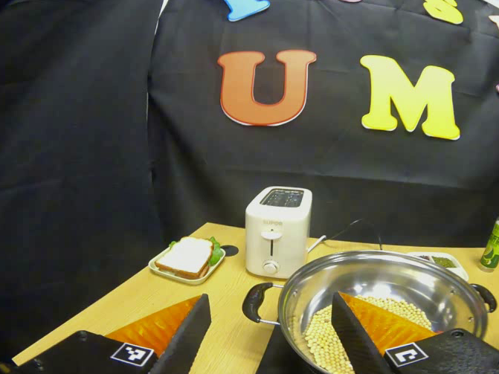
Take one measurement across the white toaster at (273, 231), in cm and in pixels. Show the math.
Physical span ~ 11.5 cm
Edges: (245, 229), (308, 234)
Span in the image = sqrt((308 - 245)**2 + (234 - 229)**2) = 63 px
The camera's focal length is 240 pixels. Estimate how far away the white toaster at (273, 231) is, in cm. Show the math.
Distance = focal length * physical span / span in the image = 240 * 11.5 / 63 = 43.8 cm
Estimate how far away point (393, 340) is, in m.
0.08
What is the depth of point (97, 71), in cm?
44.6
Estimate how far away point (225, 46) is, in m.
0.62
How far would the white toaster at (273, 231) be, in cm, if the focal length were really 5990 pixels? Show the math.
Distance = focal length * physical span / span in the image = 5990 * 11.5 / 63 = 1093.4 cm
